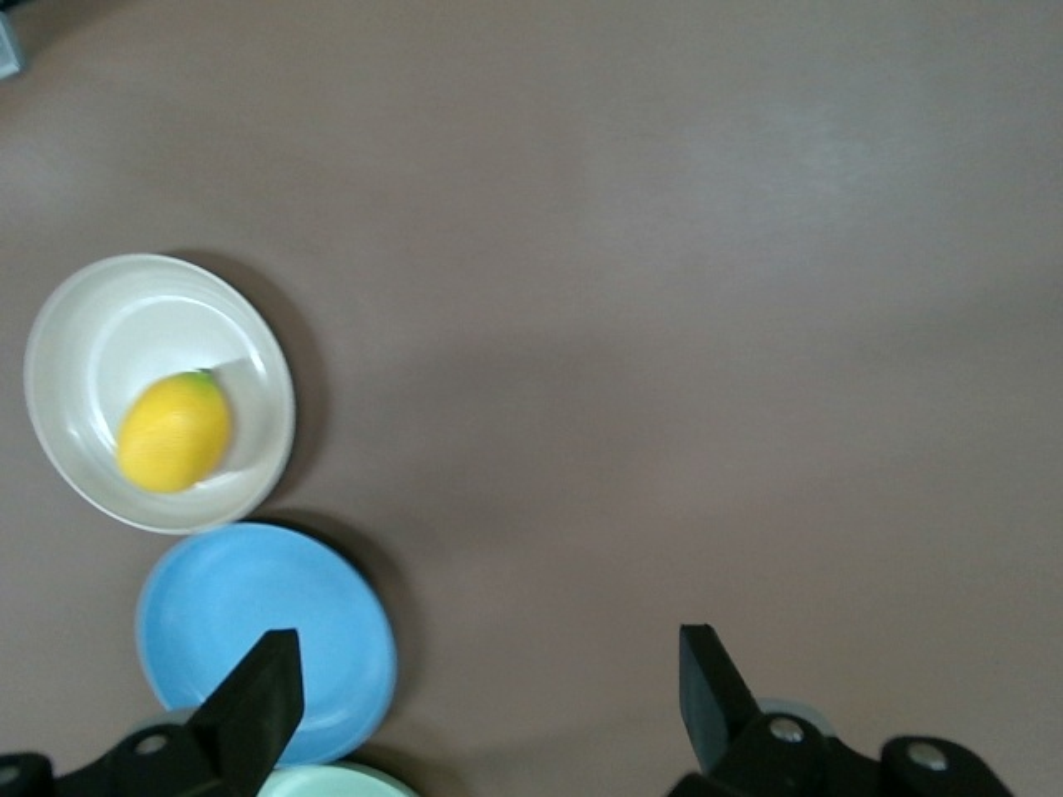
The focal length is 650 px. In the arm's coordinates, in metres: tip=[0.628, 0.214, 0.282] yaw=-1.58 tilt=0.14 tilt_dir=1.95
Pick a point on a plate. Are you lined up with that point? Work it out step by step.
Plate: pixel (92, 324)
Spot straight below the gripper: (570, 418)
Error right in the image: about -0.334 m
Error up in the image: about 0.068 m
Image right, in the arm's axes = (cos(yaw), sin(yaw)) = (cos(-1.58), sin(-1.58)) = (-0.009, -1.000)
Image up, in the arm's axes = (-sin(yaw), cos(yaw)) = (1.000, -0.009)
Move = error right * image right + error up * image up = -0.334 * (-0.009, -1.000) + 0.068 * (1.000, -0.009) = (0.071, 0.333) m
New position = tip + move = (0.628, 0.214) + (0.071, 0.333) = (0.699, 0.547) m
Length of the move = sqrt(0.071^2 + 0.333^2) = 0.340 m
Lined up (within 0.02 m)? 0.340 >= 0.02, so no
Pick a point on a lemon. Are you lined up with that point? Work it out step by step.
Lemon: pixel (175, 432)
Spot straight below the gripper: (570, 418)
Error right in the image: about -0.253 m
Error up in the image: about -0.001 m
Image right, in the arm's axes = (cos(yaw), sin(yaw)) = (cos(-1.58), sin(-1.58)) = (-0.009, -1.000)
Image up, in the arm's axes = (-sin(yaw), cos(yaw)) = (1.000, -0.009)
Move = error right * image right + error up * image up = -0.253 * (-0.009, -1.000) + (-0.001) * (1.000, -0.009) = (0.001, 0.253) m
New position = tip + move = (0.628, 0.214) + (0.001, 0.253) = (0.629, 0.467) m
Length of the move = sqrt(0.001^2 + 0.253^2) = 0.253 m
Lined up (within 0.02 m)? 0.253 >= 0.02, so no
